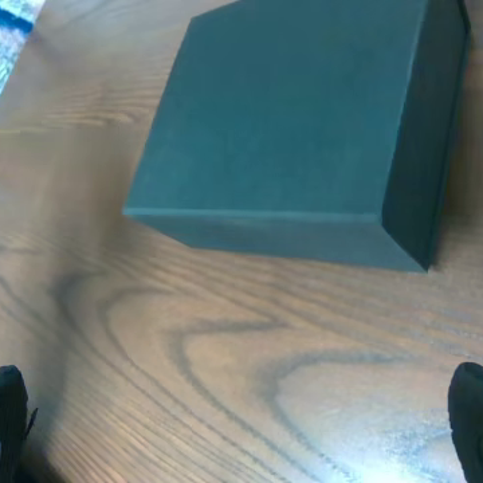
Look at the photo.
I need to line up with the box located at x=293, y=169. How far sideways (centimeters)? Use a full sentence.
The lateral offset of the box located at x=293, y=169 from the gripper fingertips is 3.3 centimeters to the right.

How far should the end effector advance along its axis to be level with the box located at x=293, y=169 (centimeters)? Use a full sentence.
The axial distance from the jaws to the box located at x=293, y=169 is 16.1 centimeters.

